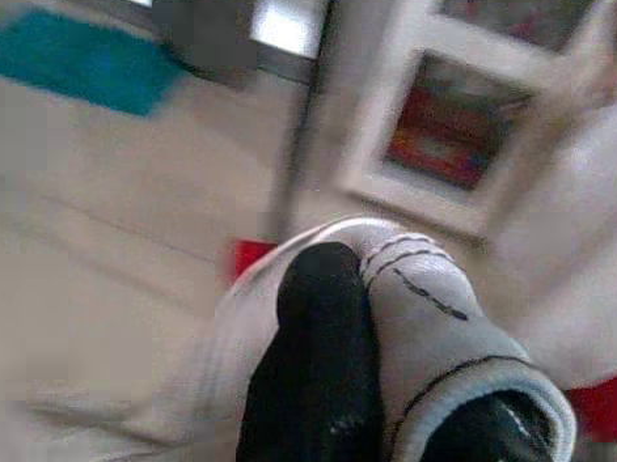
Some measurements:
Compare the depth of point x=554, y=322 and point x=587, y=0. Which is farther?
point x=587, y=0
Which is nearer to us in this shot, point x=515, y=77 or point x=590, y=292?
point x=590, y=292
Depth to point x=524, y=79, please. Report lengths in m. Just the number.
0.951
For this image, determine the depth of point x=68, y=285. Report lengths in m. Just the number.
0.916
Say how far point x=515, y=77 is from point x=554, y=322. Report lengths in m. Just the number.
0.468
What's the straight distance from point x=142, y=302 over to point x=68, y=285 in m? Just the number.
0.127
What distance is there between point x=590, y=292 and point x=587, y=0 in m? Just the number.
0.505
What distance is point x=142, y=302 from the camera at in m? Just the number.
0.920
